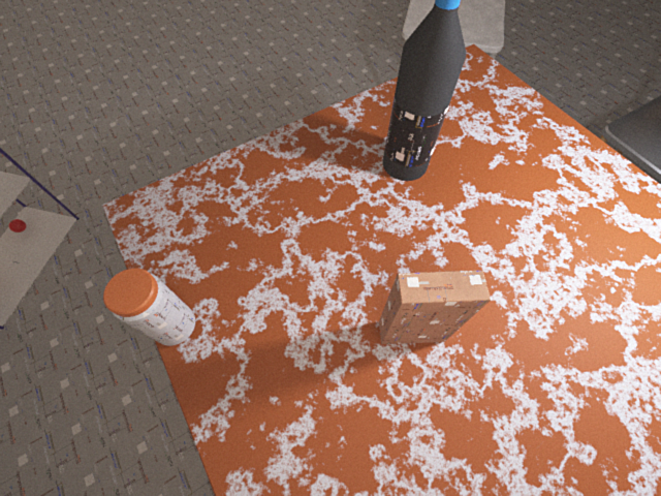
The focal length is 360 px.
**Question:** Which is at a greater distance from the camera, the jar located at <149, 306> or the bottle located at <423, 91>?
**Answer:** The bottle

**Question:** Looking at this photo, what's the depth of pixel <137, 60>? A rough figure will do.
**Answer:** 2241 mm

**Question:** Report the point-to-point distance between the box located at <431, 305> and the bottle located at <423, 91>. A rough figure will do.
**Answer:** 313 mm

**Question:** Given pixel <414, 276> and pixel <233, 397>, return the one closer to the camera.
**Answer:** Pixel <414, 276>

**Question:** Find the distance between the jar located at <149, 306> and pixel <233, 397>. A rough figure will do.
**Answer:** 180 mm

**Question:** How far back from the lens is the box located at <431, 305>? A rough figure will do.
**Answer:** 395 mm

